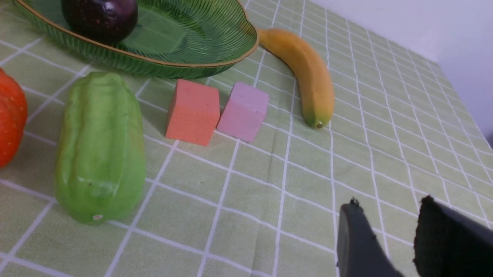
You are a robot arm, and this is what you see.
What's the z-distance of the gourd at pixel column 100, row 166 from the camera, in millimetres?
about 189 mm
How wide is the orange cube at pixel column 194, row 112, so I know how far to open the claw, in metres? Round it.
about 0.04 m
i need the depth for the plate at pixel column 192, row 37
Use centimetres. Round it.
about 41 cm
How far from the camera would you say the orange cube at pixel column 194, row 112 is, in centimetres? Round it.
about 27 cm
